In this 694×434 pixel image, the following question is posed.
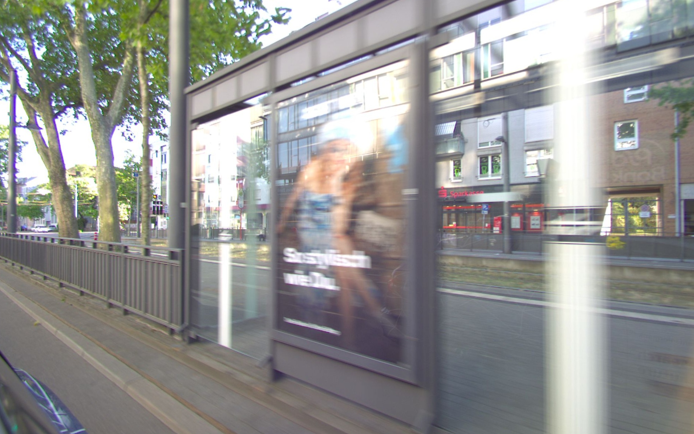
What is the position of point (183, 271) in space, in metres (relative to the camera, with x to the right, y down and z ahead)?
(-4.17, 1.35, 9.29)

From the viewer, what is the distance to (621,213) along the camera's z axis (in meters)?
1.50

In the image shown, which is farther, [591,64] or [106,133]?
[106,133]

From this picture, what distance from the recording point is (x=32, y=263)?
29.1 ft

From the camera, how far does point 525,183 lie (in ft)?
5.65

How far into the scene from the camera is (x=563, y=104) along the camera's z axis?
1.63 metres

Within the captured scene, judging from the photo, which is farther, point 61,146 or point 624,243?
point 61,146

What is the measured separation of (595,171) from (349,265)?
1222 cm

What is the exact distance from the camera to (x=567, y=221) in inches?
63.8

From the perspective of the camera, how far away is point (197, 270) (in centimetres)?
953

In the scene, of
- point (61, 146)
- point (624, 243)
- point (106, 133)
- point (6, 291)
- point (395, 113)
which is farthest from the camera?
point (61, 146)

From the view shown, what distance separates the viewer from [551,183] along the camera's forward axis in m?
1.67

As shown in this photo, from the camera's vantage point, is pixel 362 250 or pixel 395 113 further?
pixel 362 250

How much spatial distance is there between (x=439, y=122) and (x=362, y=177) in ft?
1.74

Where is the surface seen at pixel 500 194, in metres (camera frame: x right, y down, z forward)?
(0.75, -0.10, 1.82)

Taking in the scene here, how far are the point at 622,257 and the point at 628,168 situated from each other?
34 cm

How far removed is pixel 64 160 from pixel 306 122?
19504mm

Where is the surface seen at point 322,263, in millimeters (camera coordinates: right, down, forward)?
(-969, 1789, 14472)

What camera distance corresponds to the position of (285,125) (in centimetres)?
278

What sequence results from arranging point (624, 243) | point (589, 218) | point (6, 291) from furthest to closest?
point (6, 291) → point (589, 218) → point (624, 243)

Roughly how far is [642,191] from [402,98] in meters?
1.20

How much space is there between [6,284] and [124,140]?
1395cm

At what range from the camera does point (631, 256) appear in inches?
58.6
